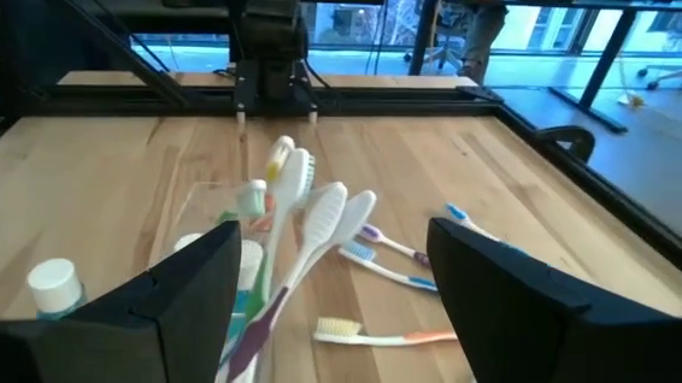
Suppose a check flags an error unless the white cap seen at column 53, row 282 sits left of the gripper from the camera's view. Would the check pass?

yes

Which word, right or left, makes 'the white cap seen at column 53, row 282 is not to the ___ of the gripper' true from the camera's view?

right

